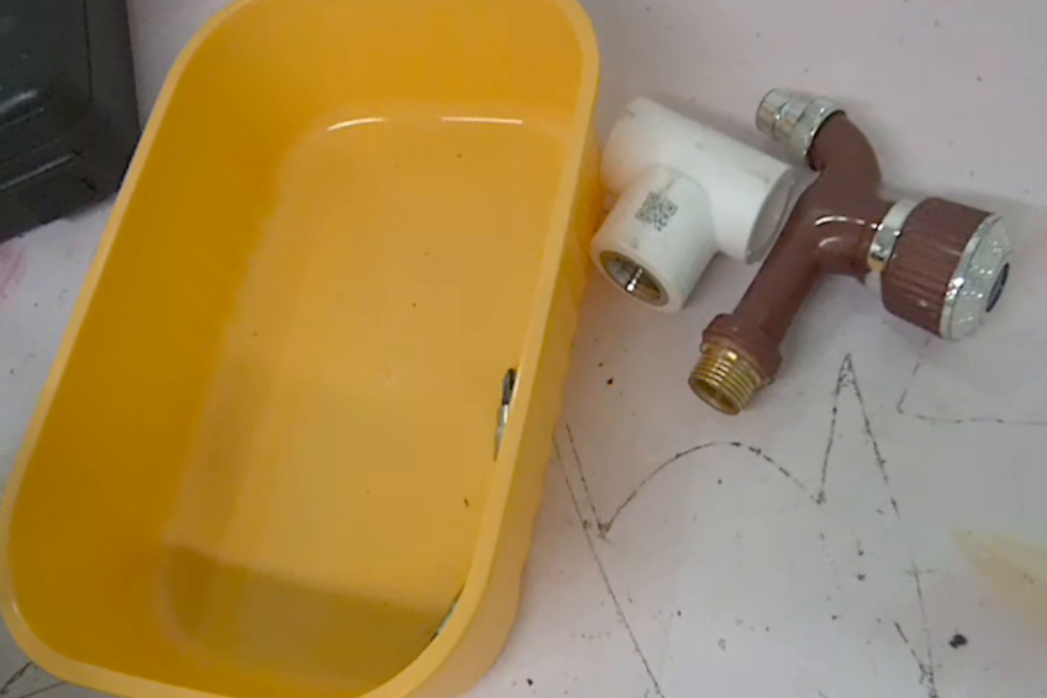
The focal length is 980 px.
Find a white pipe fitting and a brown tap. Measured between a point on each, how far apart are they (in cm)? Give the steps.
White pipe fitting: pixel (706, 194), depth ~ 32.8 cm
Brown tap: pixel (929, 250), depth ~ 29.9 cm
Offset across the image ~ 6.8 cm
Depth offset = 32.8 - 29.9 = 2.9 cm
Distance = sqrt(offset across the image**2 + depth offset**2) = sqrt(6.8**2 + 2.9**2) = 7.4 cm
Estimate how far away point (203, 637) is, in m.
0.344
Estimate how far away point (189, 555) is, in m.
0.357
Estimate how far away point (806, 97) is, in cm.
37.1
